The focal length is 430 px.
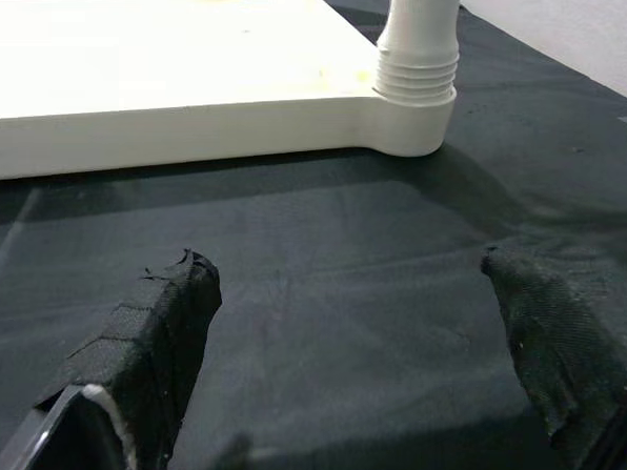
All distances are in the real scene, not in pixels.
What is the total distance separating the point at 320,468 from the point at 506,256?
90 millimetres

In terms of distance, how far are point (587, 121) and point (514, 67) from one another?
0.139 meters

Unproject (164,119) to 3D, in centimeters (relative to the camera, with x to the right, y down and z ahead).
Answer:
(-8.7, -6.7, 24.9)

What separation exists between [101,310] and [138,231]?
5.3 cm

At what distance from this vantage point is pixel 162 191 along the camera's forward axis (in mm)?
250

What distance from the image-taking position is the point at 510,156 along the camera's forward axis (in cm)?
29.7

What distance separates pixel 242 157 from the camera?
277 mm

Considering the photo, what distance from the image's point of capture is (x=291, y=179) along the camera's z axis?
26.5 cm

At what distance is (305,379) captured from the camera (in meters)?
0.157

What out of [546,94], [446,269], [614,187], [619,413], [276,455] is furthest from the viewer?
[546,94]

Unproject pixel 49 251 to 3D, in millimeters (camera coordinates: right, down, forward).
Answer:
(-129, 8, 210)

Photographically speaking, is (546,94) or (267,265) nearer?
(267,265)

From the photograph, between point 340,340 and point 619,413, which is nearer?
point 619,413

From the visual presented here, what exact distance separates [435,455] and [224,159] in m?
0.213

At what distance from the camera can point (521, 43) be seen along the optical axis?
1.780 feet

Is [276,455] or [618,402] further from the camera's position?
[276,455]

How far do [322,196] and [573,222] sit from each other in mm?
143

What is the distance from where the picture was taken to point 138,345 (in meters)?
0.068

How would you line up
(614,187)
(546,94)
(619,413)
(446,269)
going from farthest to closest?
1. (546,94)
2. (614,187)
3. (446,269)
4. (619,413)

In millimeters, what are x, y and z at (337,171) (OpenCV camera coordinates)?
(15, -40, 273)

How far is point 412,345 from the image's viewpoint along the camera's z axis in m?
0.169

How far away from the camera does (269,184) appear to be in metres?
0.260

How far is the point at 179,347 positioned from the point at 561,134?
34.8 centimetres
